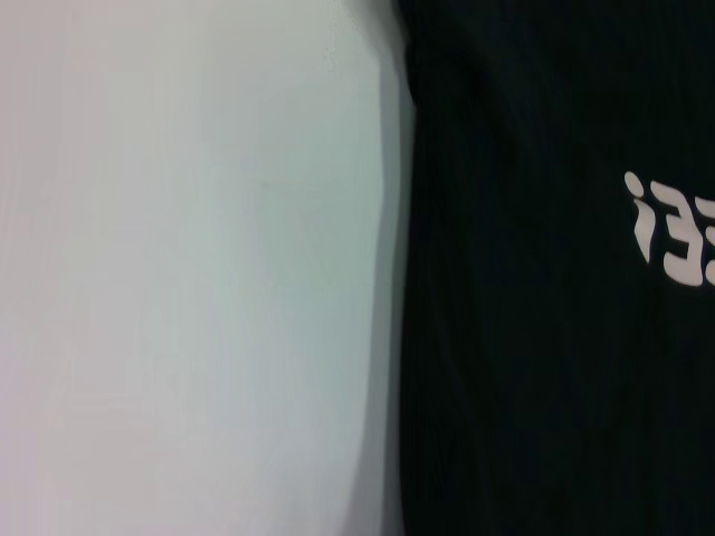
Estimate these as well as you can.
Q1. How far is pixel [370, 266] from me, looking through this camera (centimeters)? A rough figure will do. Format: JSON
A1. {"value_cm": 22}

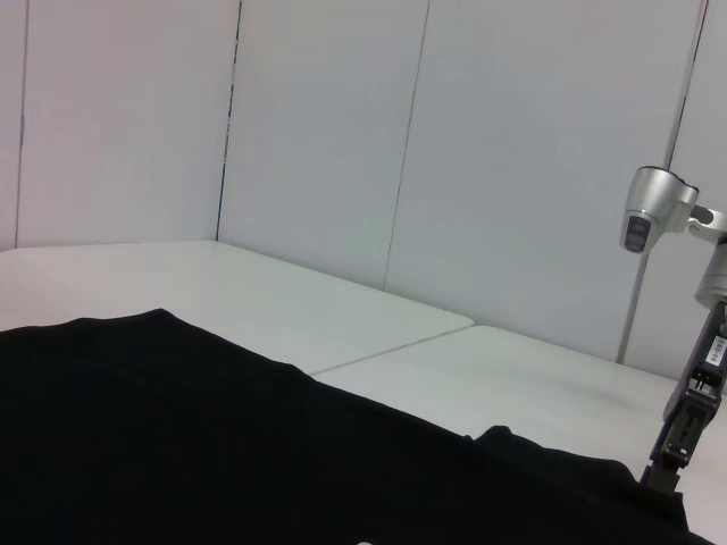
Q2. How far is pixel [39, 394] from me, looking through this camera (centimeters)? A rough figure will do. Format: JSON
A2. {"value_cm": 56}

